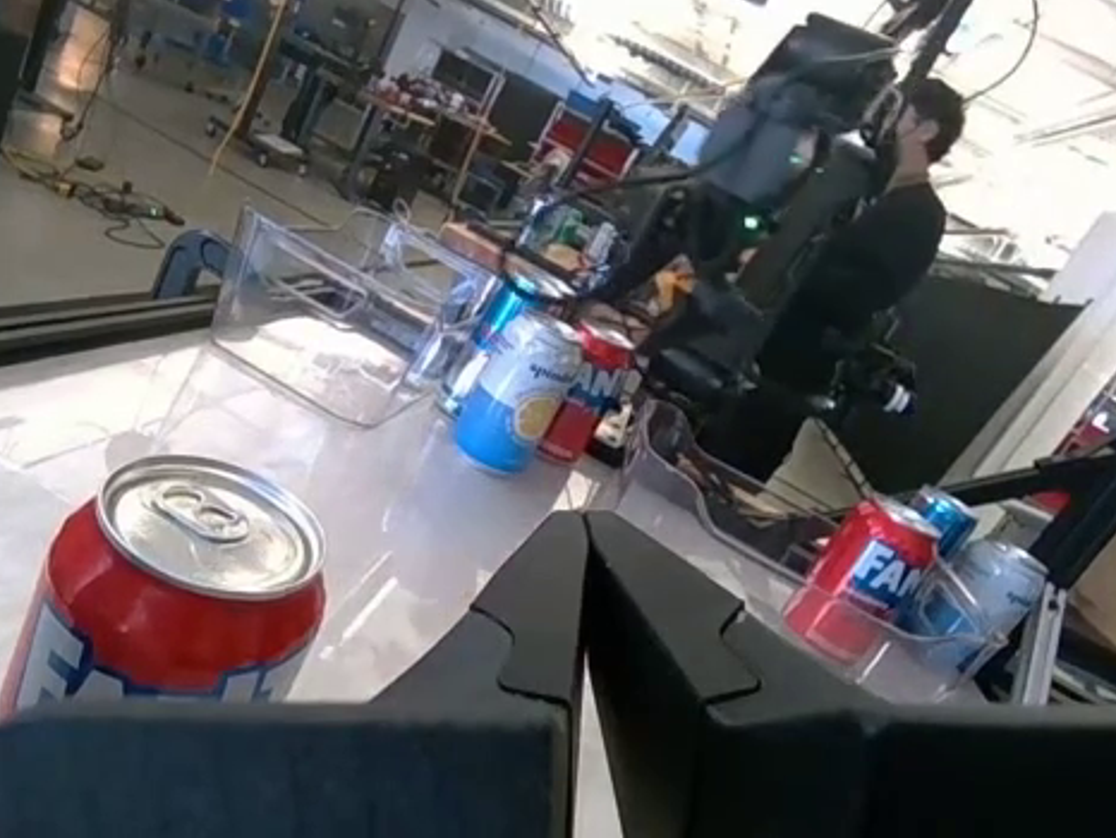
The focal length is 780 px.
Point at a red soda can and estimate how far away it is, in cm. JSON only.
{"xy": [875, 563], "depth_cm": 58.1}
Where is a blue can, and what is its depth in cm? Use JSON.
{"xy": [937, 506], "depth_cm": 64.0}
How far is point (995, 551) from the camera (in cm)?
62.5
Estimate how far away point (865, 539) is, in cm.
58.6
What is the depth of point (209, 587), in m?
0.166
